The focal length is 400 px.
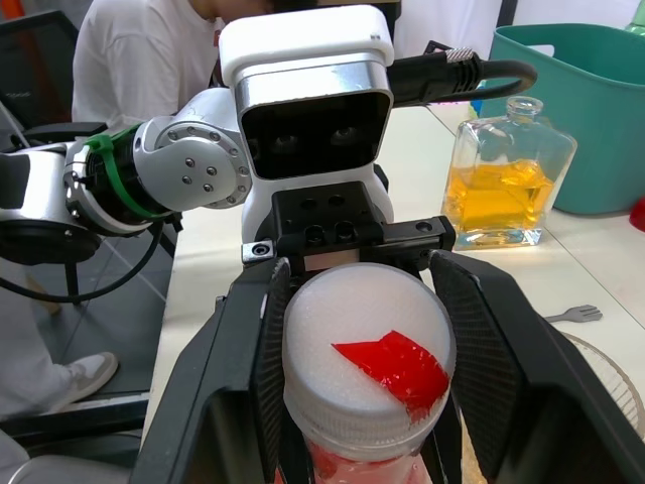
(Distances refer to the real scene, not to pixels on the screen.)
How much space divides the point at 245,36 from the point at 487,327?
8.6 cm

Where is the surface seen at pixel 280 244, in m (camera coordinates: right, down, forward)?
(-0.013, 0.002, 0.126)

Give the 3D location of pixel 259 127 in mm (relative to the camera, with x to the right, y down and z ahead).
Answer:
(-16, -29, 106)

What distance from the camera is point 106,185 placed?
233 mm

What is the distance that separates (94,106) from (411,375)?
40.99 inches

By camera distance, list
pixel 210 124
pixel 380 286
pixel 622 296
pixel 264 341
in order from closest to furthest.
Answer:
1. pixel 264 341
2. pixel 380 286
3. pixel 210 124
4. pixel 622 296

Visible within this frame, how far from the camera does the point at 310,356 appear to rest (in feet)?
0.265

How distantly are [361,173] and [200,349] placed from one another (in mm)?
89

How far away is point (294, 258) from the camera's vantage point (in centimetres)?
12.6

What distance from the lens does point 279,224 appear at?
0.430ft

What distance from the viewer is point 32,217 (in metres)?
0.237

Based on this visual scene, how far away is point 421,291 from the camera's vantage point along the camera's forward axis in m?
0.086

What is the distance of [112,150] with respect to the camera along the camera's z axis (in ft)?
0.755

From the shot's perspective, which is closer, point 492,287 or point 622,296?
point 492,287

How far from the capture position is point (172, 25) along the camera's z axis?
2.695 feet

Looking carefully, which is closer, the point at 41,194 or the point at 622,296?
the point at 41,194

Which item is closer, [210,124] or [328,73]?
[328,73]

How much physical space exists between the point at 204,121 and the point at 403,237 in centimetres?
13.5

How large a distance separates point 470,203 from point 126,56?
772 millimetres

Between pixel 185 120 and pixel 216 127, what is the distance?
1.7 centimetres

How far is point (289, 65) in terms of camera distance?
99 millimetres

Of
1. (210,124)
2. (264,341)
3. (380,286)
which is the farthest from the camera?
(210,124)

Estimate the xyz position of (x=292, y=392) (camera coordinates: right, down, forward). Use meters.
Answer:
(-0.006, 0.034, 0.087)
